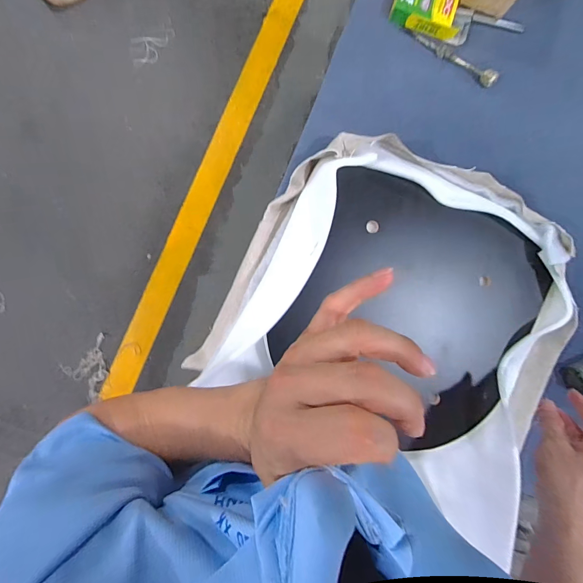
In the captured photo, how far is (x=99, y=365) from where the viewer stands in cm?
135.7

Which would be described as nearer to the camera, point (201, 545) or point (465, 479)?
point (201, 545)

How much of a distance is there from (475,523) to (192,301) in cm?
112.4

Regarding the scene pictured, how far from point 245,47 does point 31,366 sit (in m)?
1.541

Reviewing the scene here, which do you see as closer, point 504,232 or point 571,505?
point 571,505

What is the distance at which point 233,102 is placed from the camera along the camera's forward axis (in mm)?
1351

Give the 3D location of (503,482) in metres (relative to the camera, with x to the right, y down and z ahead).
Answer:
(0.342, 0.306, 0.563)

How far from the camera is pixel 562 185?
113.2 centimetres

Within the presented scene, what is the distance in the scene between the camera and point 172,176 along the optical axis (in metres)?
1.352

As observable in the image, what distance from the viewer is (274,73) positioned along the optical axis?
134.5 cm

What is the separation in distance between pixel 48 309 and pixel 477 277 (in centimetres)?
151.0

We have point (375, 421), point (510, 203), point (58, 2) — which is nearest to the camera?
point (375, 421)

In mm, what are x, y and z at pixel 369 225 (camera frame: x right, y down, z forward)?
(133, -113, 568)

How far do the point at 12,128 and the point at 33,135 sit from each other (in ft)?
0.284

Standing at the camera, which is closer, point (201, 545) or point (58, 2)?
point (201, 545)

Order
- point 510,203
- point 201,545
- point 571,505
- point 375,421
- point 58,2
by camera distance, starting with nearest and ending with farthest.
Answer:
point 375,421
point 201,545
point 571,505
point 510,203
point 58,2

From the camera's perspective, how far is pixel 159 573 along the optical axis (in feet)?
0.578

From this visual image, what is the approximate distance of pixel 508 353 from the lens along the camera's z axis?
1.957 ft

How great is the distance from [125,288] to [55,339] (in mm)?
336

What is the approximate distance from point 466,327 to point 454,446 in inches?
8.19

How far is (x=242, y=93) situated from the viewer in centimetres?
134.8

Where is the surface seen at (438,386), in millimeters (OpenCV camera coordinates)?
(252, 161, 589)

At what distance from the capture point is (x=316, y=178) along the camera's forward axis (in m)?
0.546
